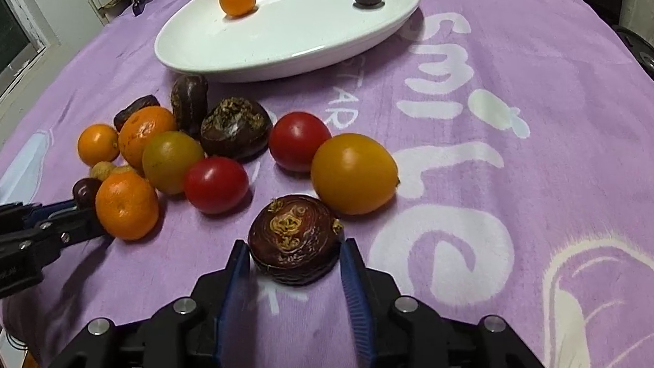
[request] How wide do my fingers need to spread to hold the yellow tomato at pixel (354, 173) in cm? A rough figure will do. Just the number.
[reply] 3
[request] Need depth of the yellow tomato at pixel (354, 173) from the camera. Give it in cm. A rough figure will do. Just the number.
[reply] 12
